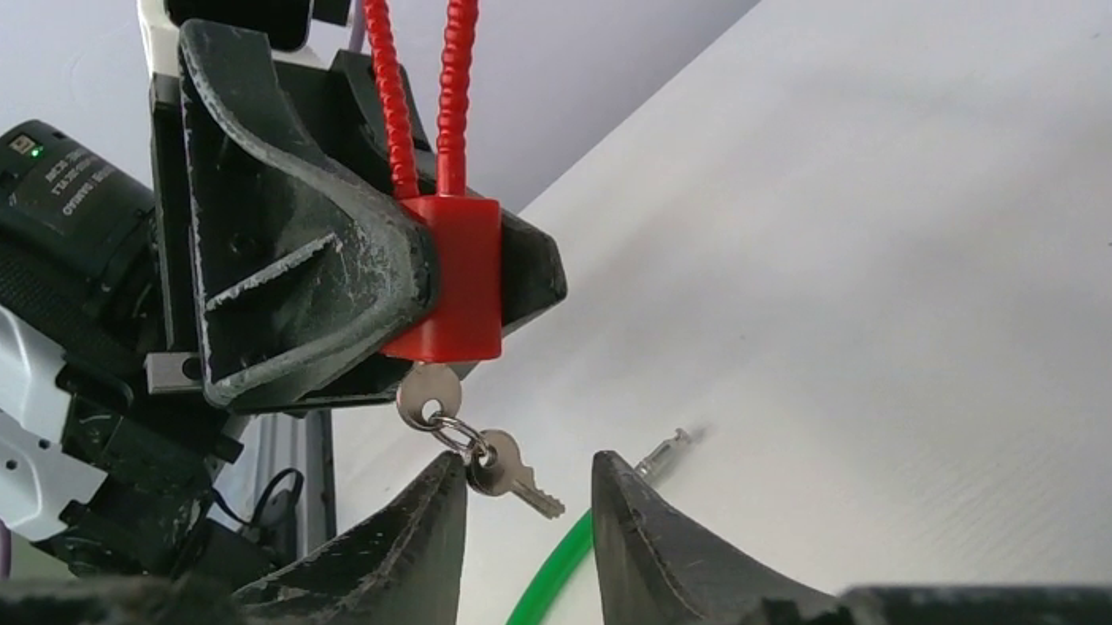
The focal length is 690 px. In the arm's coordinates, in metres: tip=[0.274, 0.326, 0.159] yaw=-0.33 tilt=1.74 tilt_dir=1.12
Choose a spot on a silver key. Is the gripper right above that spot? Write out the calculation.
Silver key: at (432, 384)
Spot straight below the gripper: (525, 463)
Offset right in the image: about -0.004 m
Offset up in the image: about 0.004 m
Image right, in the arm's axes = (cos(yaw), sin(yaw)) = (cos(-0.33), sin(-0.33)) = (0.946, -0.324)
Image up, in the arm's axes = (-sin(yaw), cos(yaw)) = (0.324, 0.946)
Move = offset right * image right + offset up * image up = -0.004 * (0.946, -0.324) + 0.004 * (0.324, 0.946) = (-0.002, 0.005) m
New position = tip + move = (0.274, 0.326) + (-0.002, 0.005) = (0.272, 0.331) m
Distance to move = sqrt((-0.002)^2 + 0.005^2) = 0.005 m
Lined up (within 0.02 m)? 0.005 < 0.02, so yes
